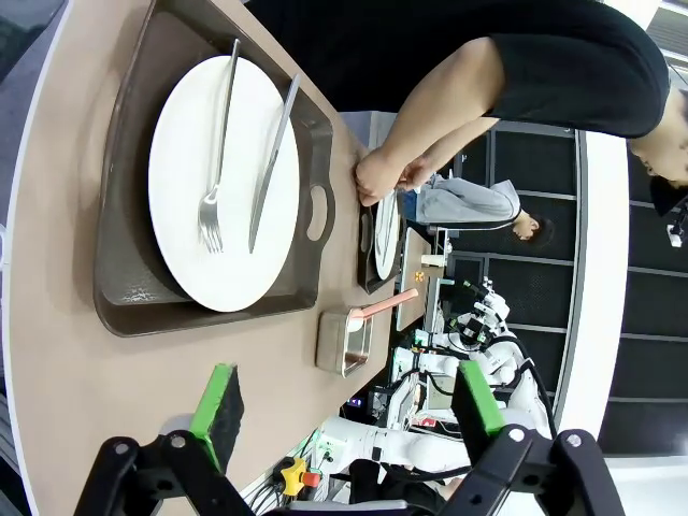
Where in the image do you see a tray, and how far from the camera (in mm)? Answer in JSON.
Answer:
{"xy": [124, 301], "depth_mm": 276}

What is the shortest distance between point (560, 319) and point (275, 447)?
4199mm

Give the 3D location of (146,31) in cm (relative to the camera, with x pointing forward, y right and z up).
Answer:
(24.6, -15.7, 18.6)

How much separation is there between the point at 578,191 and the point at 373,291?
387.7 centimetres

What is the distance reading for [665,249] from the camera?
128.72 inches

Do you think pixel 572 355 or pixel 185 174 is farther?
pixel 572 355

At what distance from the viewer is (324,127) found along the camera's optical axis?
565 mm

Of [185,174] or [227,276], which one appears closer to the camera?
[185,174]

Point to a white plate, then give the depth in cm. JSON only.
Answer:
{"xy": [177, 194], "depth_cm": 30.5}

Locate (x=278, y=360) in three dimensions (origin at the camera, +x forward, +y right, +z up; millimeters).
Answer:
(543, -91, -138)

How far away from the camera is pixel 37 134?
18.5 cm

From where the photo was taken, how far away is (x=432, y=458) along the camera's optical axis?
1006mm

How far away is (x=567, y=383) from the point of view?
3644 millimetres

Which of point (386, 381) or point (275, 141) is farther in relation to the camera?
point (386, 381)

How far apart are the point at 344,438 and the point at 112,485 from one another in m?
1.123

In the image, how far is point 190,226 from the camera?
326 millimetres

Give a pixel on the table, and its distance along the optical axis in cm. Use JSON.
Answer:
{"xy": [65, 376], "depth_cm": 22.1}

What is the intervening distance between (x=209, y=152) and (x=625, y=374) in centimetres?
463.2

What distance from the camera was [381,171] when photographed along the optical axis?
74.5cm

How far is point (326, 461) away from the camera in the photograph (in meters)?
1.103
